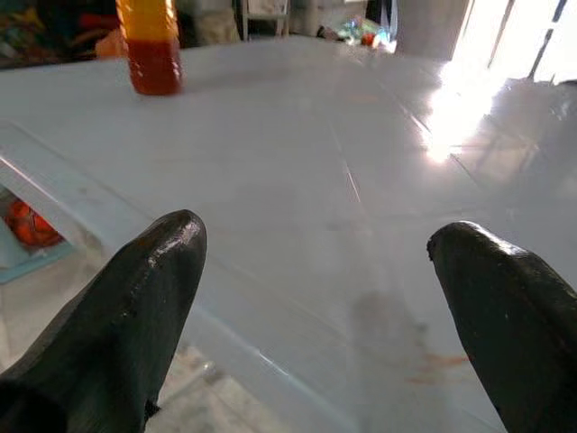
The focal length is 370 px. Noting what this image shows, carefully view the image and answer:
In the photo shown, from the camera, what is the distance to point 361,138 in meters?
0.359

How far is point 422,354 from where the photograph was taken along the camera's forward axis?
0.158 meters

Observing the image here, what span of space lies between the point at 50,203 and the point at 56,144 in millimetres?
86

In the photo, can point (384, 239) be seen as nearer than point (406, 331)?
No

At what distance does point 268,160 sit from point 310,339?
174mm

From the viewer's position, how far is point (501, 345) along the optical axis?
7.3 cm

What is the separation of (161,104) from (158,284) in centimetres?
37.7

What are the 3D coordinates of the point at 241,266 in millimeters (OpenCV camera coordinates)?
(-26, 29, 199)

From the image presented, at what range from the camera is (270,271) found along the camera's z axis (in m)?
0.197

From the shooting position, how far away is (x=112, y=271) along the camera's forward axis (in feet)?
0.225

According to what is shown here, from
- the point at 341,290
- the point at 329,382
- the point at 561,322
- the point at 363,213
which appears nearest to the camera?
the point at 561,322

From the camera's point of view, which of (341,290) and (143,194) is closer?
(341,290)

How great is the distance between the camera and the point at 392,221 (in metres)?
0.240

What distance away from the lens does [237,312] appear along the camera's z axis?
173mm

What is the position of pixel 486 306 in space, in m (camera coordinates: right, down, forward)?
(0.042, 0.020, 0.078)

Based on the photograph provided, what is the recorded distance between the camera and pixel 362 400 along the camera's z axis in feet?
0.457

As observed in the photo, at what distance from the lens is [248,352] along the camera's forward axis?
0.159m

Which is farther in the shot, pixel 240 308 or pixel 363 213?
pixel 363 213

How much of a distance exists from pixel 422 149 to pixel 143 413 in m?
0.334

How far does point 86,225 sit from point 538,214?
0.998 ft

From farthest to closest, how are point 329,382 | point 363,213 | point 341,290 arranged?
point 363,213 → point 341,290 → point 329,382

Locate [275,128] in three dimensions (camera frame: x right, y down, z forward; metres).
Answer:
(-0.013, -0.083, 0.365)

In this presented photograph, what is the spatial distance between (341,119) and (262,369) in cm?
30.9
